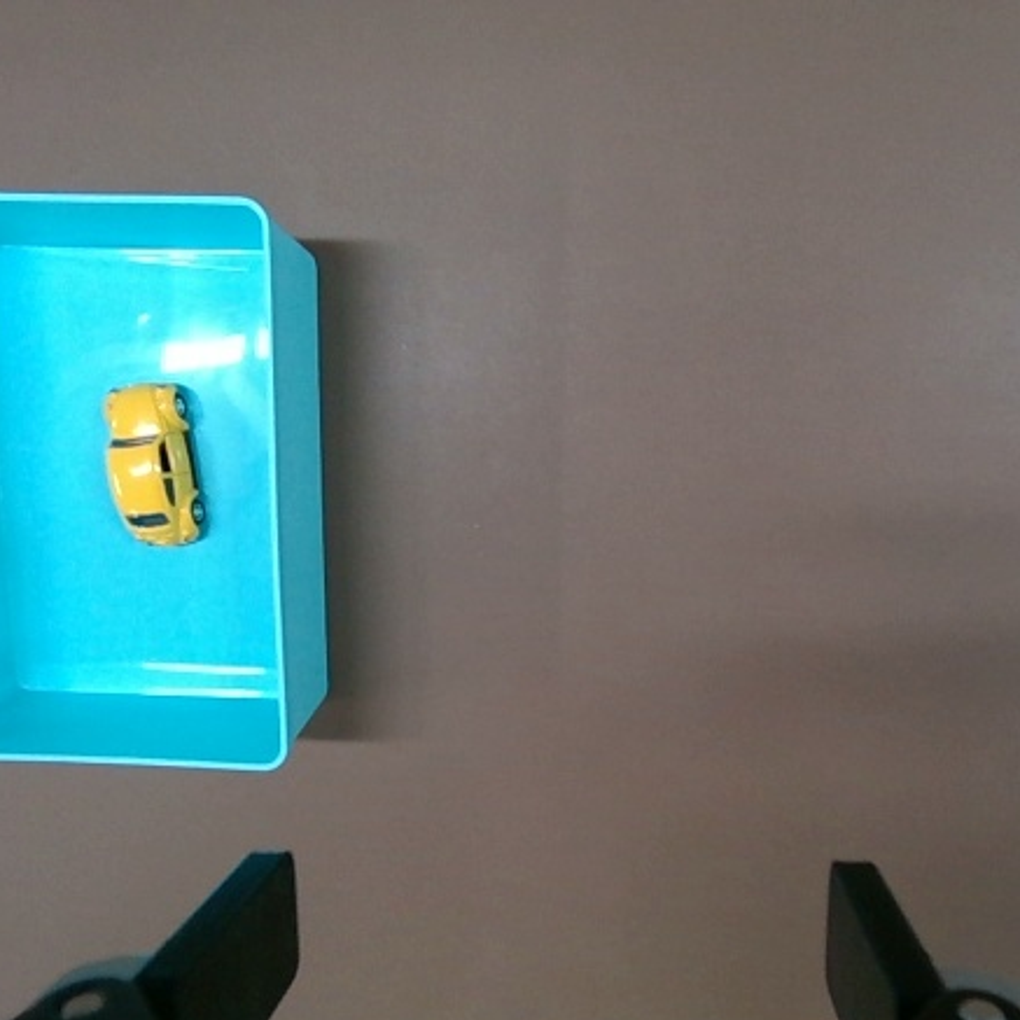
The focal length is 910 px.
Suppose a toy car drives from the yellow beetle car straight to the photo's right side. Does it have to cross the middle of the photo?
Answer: yes
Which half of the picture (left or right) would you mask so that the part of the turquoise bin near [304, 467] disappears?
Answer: left
